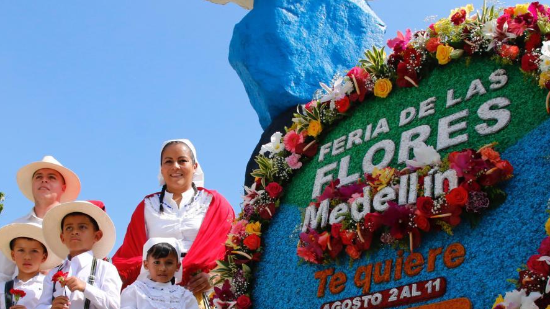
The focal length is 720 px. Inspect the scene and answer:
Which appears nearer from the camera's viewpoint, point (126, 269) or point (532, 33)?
point (532, 33)

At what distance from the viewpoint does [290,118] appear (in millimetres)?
6957

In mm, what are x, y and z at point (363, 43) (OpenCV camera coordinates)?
(914, -1151, 7412)

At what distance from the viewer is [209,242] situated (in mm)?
5748

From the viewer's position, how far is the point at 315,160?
5659mm

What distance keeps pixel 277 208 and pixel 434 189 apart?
1672 mm

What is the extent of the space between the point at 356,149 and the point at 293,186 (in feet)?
2.20

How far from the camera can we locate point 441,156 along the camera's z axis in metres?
4.53

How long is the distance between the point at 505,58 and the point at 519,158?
2.46 feet

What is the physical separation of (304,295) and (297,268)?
0.84ft

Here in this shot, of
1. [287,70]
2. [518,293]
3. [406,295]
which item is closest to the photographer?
[518,293]

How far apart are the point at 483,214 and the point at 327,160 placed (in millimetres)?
1692

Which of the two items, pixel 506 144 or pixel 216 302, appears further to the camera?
pixel 216 302

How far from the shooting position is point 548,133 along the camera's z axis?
4.04 metres

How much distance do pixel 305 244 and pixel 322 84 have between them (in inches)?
61.3

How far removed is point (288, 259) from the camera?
17.2ft

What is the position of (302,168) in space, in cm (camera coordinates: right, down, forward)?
(21, 11, 572)

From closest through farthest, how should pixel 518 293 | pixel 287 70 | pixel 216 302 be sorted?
pixel 518 293 → pixel 216 302 → pixel 287 70

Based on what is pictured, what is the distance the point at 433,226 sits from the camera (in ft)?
14.0

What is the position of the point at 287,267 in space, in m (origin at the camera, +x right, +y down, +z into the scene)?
(0.09, 0.81, 5.20)

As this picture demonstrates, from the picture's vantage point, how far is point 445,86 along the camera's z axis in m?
4.89

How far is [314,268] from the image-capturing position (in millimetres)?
4947

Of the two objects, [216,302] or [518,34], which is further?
[216,302]
